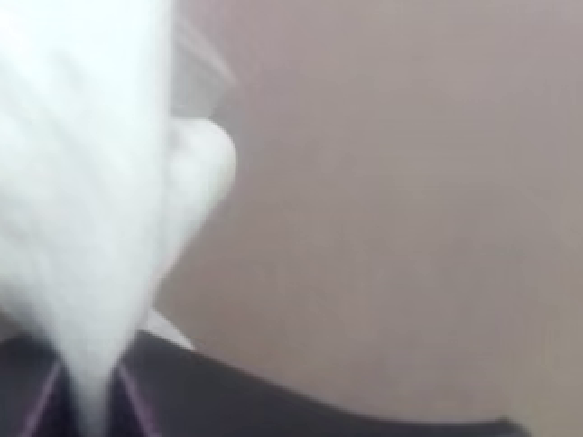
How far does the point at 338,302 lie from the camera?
23.4cm

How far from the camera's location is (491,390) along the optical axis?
24.8 cm

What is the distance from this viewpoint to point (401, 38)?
9.04 inches

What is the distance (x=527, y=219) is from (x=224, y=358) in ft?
0.436

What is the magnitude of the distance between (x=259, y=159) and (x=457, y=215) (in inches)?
3.20

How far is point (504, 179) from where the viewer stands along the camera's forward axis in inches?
9.44

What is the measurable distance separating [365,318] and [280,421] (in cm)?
17.9

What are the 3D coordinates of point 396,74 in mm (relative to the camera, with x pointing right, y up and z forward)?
(42, 53, 230)

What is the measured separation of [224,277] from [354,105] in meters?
0.079

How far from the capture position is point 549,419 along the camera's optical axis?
25.3 centimetres

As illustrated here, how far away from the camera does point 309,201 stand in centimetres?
22.9

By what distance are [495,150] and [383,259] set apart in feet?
0.204

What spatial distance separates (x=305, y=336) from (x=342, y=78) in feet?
0.316

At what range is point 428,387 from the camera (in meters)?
0.243

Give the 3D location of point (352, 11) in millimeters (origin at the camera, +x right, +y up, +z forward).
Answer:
(26, 76, 226)

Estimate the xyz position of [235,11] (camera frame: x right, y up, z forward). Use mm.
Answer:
(-18, 76, 220)

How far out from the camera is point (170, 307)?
0.226 metres

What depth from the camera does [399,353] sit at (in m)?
0.239
